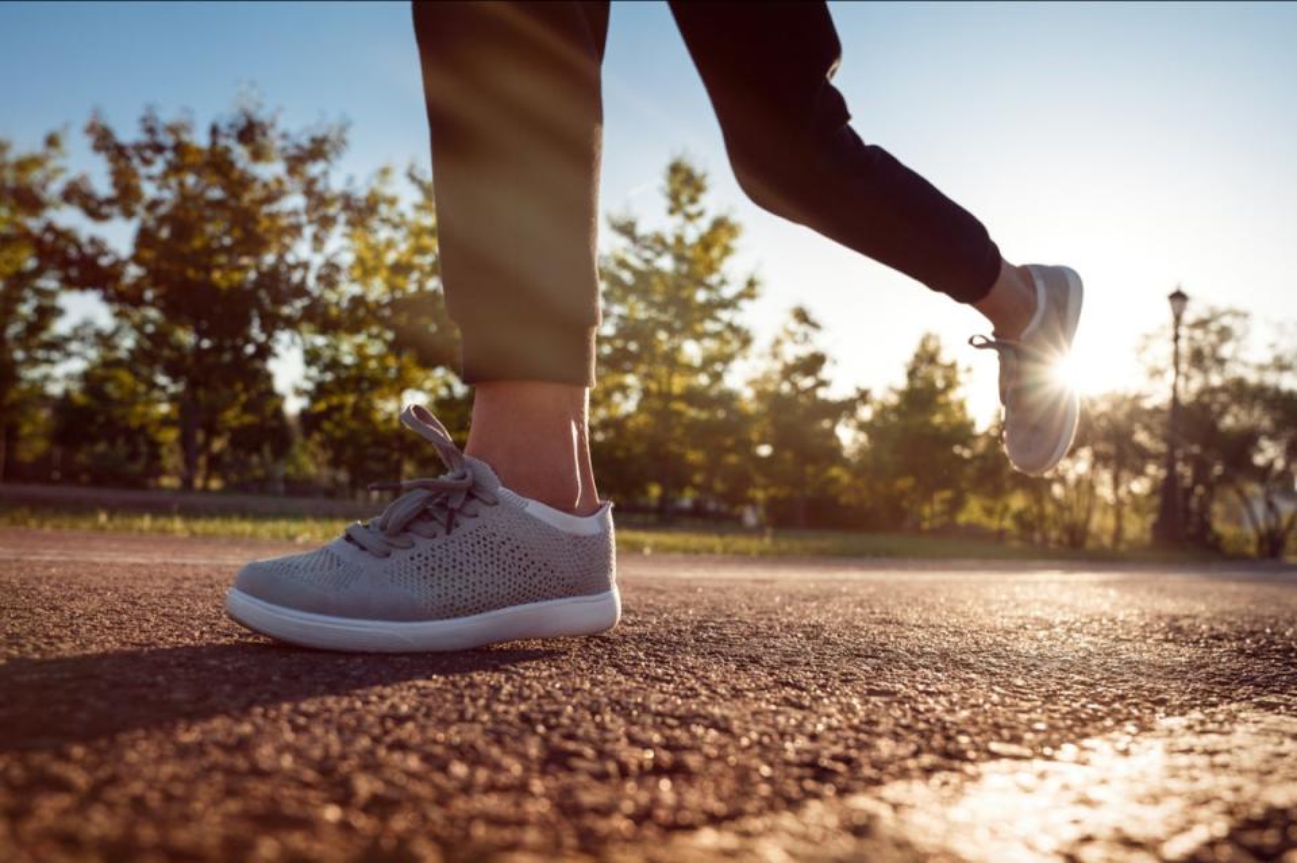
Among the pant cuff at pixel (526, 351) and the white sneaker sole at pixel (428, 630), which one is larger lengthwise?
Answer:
white sneaker sole
